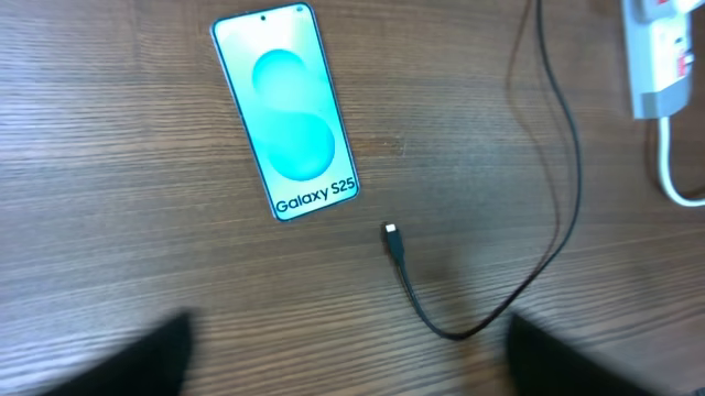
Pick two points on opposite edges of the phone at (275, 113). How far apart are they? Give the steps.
Real size ≈ 6.8 cm
Edges: (244, 122), (335, 97)
Apparent size = sqrt((335 - 244)^2 + (122 - 97)^2) = 94 px
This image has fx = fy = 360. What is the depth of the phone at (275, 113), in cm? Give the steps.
Distance = focal length * real size / apparent size = 360 * 6.8 / 94 = 26.0 cm
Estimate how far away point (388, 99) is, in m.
0.287
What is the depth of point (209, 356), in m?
0.281
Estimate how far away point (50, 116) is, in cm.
21.6
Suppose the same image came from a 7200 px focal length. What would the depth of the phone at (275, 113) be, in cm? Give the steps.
Distance = focal length * real size / apparent size = 7200 * 6.8 / 94 = 520.9 cm
